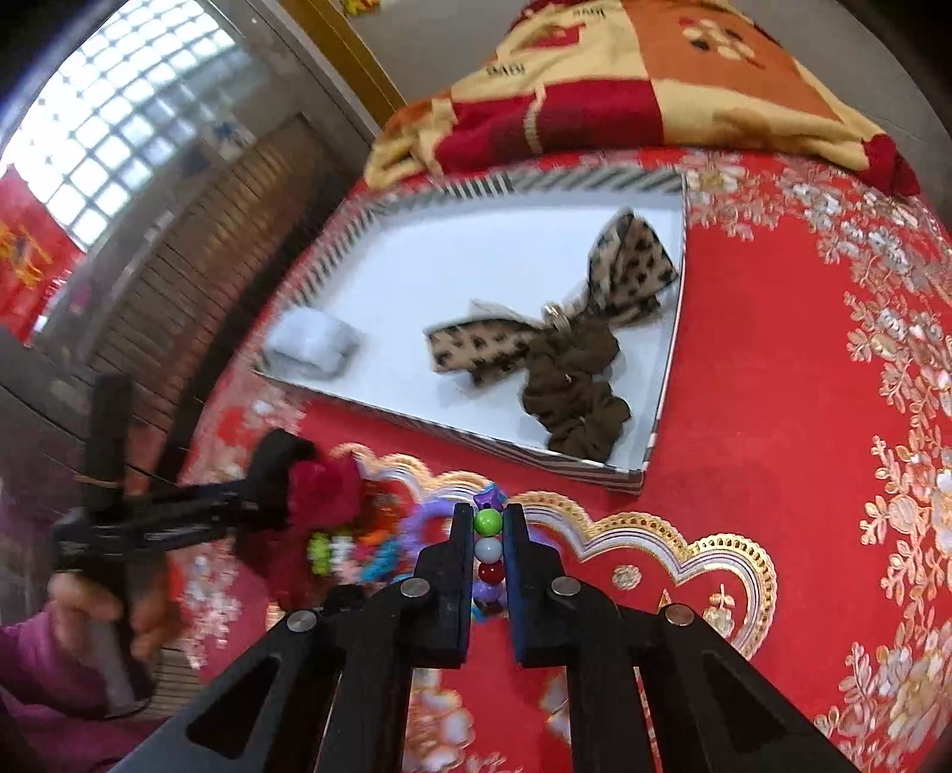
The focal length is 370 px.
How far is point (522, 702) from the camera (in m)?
0.131
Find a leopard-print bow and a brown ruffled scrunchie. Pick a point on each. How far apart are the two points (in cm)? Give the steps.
Leopard-print bow: pixel (629, 264), depth ≈ 16.7 cm
Brown ruffled scrunchie: pixel (580, 411), depth ≈ 16.2 cm
Gap across the image ≈ 8.4 cm
Depth gap = 16.7 − 16.2 = 0.5 cm
Distance = √(gap across the image² + depth gap²) = √(8.4² + 0.5²) = 8.4 cm
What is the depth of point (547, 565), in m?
0.084
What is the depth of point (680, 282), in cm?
15.0
